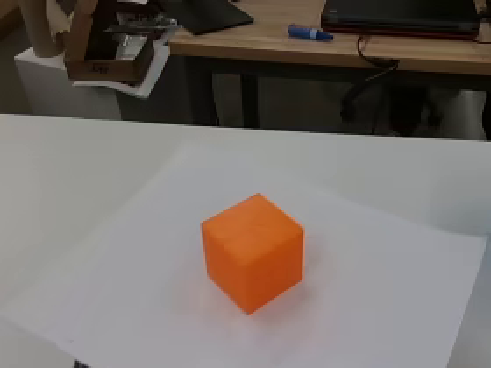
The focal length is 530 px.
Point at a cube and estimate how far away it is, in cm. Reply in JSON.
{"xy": [255, 253], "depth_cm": 33.9}
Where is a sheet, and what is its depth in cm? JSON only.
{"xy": [369, 333], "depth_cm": 35.3}
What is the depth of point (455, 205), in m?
0.64
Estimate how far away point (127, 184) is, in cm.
67.5
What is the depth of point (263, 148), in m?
0.73
